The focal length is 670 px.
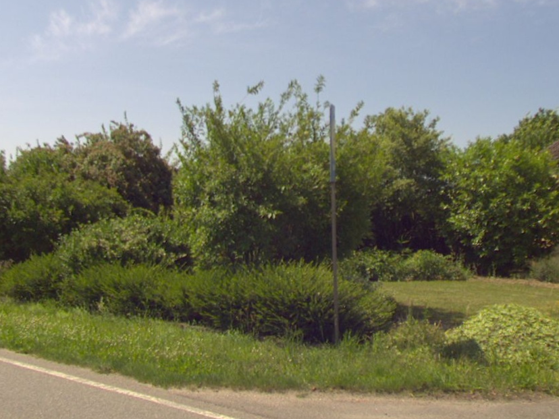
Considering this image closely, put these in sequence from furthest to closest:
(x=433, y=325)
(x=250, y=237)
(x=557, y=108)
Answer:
(x=557, y=108) > (x=433, y=325) > (x=250, y=237)

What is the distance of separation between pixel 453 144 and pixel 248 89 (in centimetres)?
1523

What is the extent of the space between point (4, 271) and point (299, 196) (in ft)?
21.6

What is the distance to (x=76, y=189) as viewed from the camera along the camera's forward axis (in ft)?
48.3

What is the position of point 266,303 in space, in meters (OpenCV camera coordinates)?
(-0.17, 1.13, 8.27)

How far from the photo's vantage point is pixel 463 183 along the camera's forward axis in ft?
66.5

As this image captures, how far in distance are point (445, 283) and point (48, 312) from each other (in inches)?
418

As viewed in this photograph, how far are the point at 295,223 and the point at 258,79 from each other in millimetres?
2169

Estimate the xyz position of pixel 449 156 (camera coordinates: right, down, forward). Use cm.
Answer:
(542, -166, 2195)

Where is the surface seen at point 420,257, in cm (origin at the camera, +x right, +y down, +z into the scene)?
(380, 126, 1845)

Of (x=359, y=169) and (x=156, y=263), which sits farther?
(x=156, y=263)

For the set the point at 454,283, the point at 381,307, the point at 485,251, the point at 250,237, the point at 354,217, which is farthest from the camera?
the point at 485,251

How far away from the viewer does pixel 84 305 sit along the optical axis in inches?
420

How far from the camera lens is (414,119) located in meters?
24.6

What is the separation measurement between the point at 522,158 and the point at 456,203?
2.57 meters

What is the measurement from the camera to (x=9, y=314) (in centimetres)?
1102

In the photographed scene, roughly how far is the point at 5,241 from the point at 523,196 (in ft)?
46.2

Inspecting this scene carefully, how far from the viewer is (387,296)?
31.1ft

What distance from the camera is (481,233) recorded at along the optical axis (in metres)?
20.2

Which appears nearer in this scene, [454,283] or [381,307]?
[381,307]

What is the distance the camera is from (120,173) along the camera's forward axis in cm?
1702

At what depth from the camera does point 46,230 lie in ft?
46.1

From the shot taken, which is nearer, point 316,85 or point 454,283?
point 316,85
